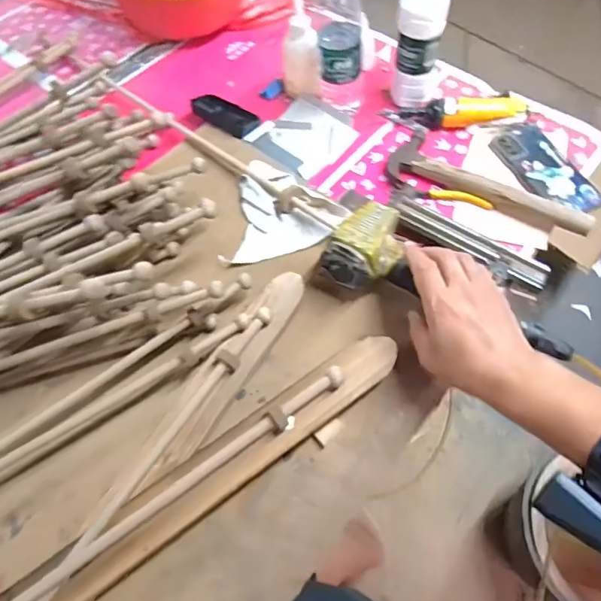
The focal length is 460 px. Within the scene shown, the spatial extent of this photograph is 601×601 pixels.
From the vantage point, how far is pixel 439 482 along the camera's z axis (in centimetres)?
100.6

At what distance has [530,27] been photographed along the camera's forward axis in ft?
5.412

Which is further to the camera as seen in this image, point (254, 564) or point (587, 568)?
point (587, 568)

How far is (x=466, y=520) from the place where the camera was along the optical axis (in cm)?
96.1

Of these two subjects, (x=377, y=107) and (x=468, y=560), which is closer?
(x=377, y=107)

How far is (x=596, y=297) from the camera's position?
1131 mm

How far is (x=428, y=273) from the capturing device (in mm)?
423

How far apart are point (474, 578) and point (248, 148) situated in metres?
0.917

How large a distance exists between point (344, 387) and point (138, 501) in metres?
0.211

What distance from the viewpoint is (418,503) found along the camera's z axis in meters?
0.981

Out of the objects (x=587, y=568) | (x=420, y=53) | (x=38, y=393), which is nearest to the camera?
(x=38, y=393)

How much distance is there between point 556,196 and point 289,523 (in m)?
0.499

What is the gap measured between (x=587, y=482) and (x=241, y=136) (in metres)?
0.591

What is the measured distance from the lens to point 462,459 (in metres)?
1.006

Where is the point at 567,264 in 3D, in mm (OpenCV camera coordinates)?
(709, -96, 1169)

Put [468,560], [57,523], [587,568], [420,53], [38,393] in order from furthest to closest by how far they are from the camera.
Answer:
[468,560], [587,568], [420,53], [38,393], [57,523]

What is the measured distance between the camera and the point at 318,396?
0.453 m

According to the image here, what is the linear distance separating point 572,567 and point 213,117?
2.892 ft

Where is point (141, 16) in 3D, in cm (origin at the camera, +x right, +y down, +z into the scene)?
(-26.0, -46.7, 76.8)

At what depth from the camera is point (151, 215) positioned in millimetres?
555

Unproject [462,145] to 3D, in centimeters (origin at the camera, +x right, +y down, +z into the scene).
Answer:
(23.4, -22.3, 63.9)

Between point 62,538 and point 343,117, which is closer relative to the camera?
point 62,538

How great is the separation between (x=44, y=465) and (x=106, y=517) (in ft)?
0.383
